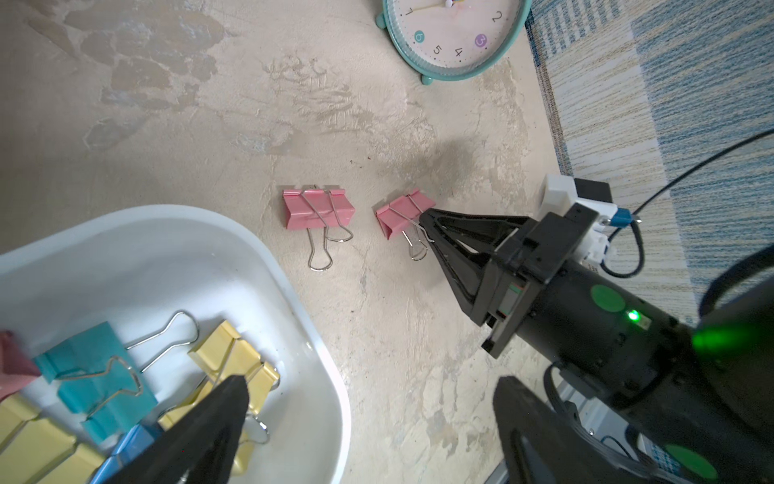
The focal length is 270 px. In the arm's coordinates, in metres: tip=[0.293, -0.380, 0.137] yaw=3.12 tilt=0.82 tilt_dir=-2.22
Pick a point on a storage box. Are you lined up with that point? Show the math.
Storage box: pixel (309, 335)
Spot straight below the gripper: (317, 354)
Error right in the picture ≈ -0.004 m
Error up in the picture ≈ 0.009 m
Picture right, in the arm's axes = (cos(yaw), sin(yaw)) = (cos(3.12), sin(3.12)) = (-1.000, 0.022)
Picture up, in the arm's axes = (-sin(yaw), cos(yaw)) = (-0.022, -1.000)
Move = error right * picture right + error up * picture up = -0.004 * (-1.000, 0.022) + 0.009 * (-0.022, -1.000) = (0.004, -0.009) m
New position = tip + move = (0.293, -0.380) + (0.004, -0.009) = (0.297, -0.389) m
Distance to move = sqrt(0.004^2 + (-0.009)^2) = 0.010 m
Lined up (within 0.02 m)? 0.010 < 0.02, so yes
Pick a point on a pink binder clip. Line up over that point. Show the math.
Pink binder clip: pixel (398, 210)
Spot straight below the gripper: (317, 354)
Error right in the picture ≈ 0.091 m
Error up in the picture ≈ 0.095 m
Picture right, in the arm's axes = (cos(yaw), sin(yaw)) = (cos(3.12), sin(3.12)) = (-1.000, 0.022)
Picture up, in the arm's axes = (-sin(yaw), cos(yaw)) = (-0.022, -1.000)
Move = error right * picture right + error up * picture up = 0.091 * (-1.000, 0.022) + 0.095 * (-0.022, -1.000) = (-0.093, -0.093) m
New position = tip + move = (0.293, -0.380) + (-0.093, -0.093) = (0.200, -0.473) m
Distance to move = sqrt((-0.093)^2 + (-0.093)^2) = 0.132 m
Lined up already (within 0.02 m)? 0.132 >= 0.02, so no
